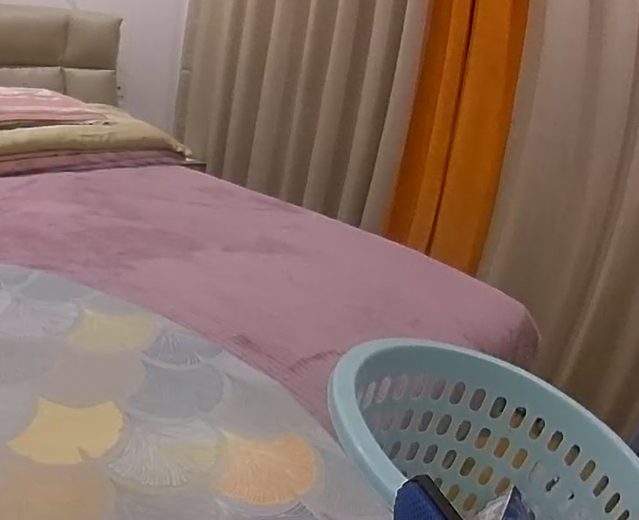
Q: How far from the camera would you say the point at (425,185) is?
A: ~194.1 cm
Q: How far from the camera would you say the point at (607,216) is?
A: ~157.7 cm
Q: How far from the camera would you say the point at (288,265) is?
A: ~107.1 cm
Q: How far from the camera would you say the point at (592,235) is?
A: ~161.1 cm
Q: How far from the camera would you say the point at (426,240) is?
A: ~197.3 cm
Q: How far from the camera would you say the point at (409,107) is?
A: ~194.7 cm
